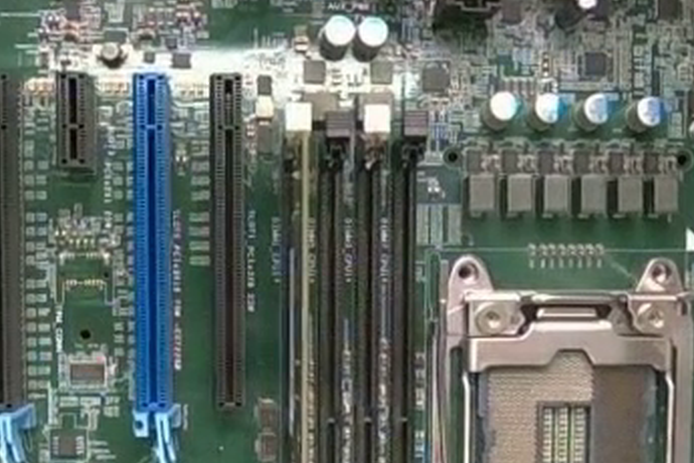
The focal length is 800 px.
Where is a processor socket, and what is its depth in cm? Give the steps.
Position in the image: (562, 389)
Edges: (431, 435), (692, 435)
Size in pixels = 692 − 431 = 261 px
True size ≈ 7.7 cm
Depth = focal length × true size / size in pixels = 800 × 7.7 / 261 = 23.6 cm
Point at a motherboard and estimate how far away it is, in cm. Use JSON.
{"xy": [280, 242], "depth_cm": 22.0}
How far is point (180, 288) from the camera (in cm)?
22.0
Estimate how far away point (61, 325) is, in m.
0.219
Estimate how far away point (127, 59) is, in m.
0.217
